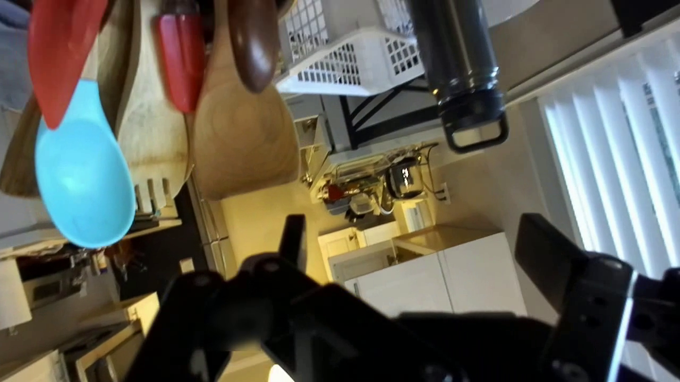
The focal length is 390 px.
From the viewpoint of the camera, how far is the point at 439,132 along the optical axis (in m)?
1.666

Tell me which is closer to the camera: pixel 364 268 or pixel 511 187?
pixel 511 187

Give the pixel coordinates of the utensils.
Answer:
(244,138)

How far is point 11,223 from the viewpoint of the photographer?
150.2 centimetres

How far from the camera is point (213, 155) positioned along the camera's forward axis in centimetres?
31.9

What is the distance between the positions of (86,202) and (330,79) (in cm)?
51.9

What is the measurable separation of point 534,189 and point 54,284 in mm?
2773

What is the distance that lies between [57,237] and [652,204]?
6.720 ft

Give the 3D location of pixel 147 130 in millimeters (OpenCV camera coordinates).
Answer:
(-141, -45, 282)

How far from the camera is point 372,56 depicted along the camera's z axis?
743 millimetres

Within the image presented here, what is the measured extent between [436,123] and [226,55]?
1.300 meters

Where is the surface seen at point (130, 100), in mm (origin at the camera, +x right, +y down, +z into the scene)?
(-143, -62, 264)

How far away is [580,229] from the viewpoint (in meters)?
1.243

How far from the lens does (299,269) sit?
0.391ft

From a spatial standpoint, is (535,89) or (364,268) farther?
(364,268)

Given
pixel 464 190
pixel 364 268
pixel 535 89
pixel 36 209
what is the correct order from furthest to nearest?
pixel 364 268, pixel 464 190, pixel 36 209, pixel 535 89

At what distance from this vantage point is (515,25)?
49.52 inches

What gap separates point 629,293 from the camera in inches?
3.84
